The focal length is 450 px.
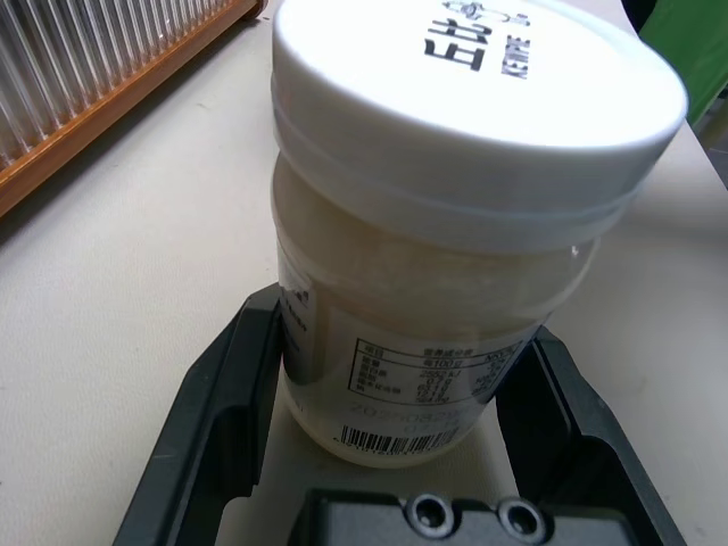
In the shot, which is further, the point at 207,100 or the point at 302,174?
the point at 207,100

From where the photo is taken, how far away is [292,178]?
0.205 ft

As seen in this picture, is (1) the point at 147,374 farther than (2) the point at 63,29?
No

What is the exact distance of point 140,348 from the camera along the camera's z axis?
0.391ft

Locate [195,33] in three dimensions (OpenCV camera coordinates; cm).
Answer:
(-8.6, -12.3, 22.6)

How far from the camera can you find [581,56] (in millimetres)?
63

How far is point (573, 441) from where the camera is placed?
6.9 centimetres

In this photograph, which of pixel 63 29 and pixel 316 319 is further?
pixel 63 29

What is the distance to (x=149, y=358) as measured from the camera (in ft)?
0.384

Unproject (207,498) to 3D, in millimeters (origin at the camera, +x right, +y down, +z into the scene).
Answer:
(-23, 33, 64)

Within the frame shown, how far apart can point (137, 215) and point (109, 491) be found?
0.313ft

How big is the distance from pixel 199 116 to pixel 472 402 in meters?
0.185

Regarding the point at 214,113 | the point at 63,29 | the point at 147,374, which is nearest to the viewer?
the point at 147,374

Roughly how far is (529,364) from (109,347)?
10.6 cm

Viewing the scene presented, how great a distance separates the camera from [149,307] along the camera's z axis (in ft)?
0.422

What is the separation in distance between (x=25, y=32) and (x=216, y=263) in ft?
0.309

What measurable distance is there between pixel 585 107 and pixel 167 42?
217mm

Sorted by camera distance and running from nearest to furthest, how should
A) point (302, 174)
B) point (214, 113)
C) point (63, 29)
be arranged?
point (302, 174) → point (63, 29) → point (214, 113)

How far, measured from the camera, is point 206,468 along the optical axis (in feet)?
0.208

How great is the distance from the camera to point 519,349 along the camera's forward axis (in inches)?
2.84

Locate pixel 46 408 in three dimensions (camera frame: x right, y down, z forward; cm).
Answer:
(-7.7, 3.3, 10.7)

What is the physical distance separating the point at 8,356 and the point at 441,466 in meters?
0.114

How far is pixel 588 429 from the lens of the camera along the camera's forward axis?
69 mm
